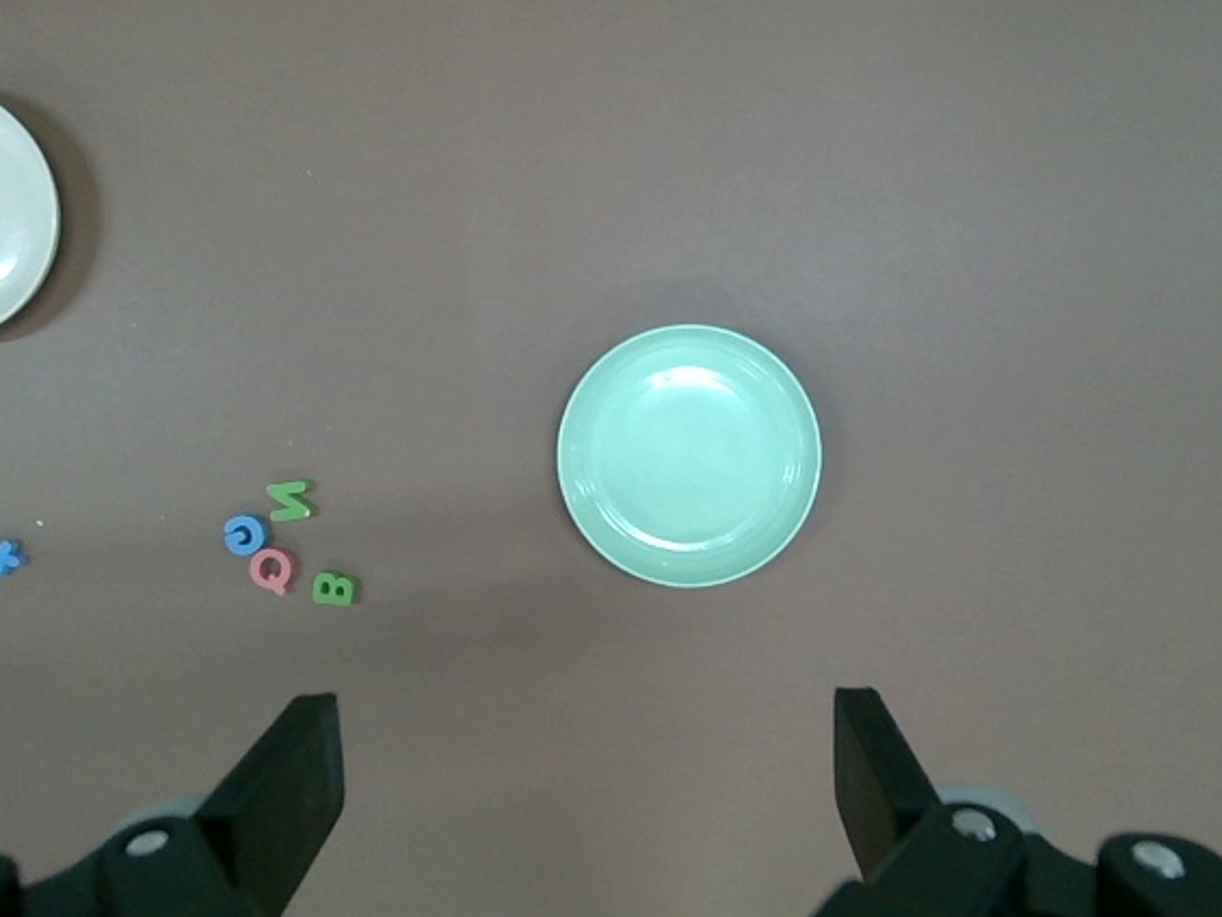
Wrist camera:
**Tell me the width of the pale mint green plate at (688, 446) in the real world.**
Around 20 cm across.

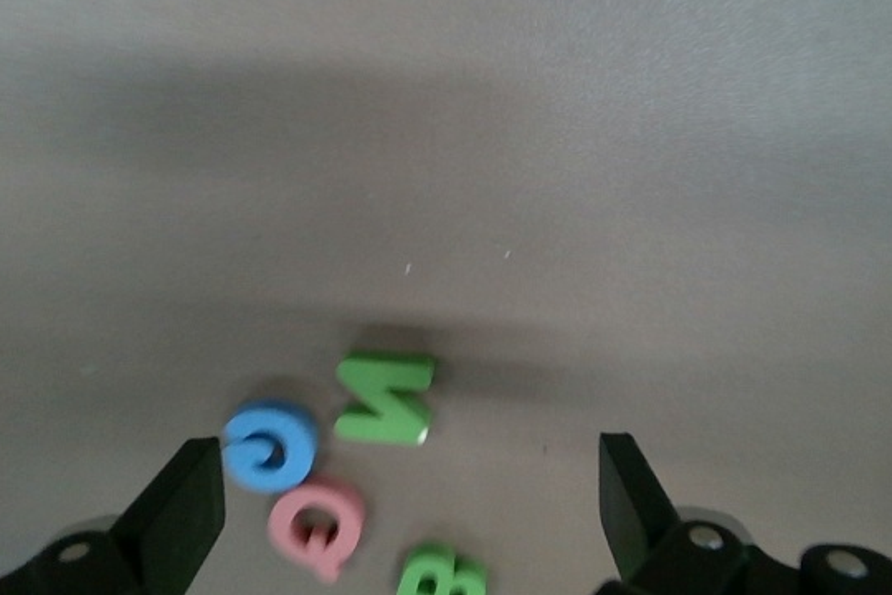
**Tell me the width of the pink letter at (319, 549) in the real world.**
Around 3 cm across.

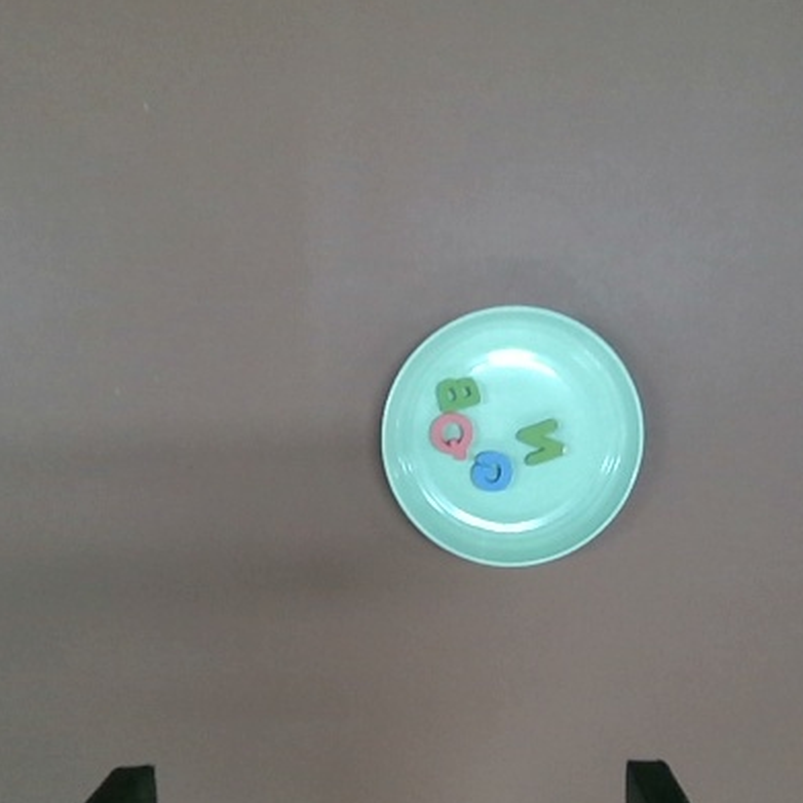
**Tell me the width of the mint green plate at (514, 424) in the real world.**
Around 20 cm across.

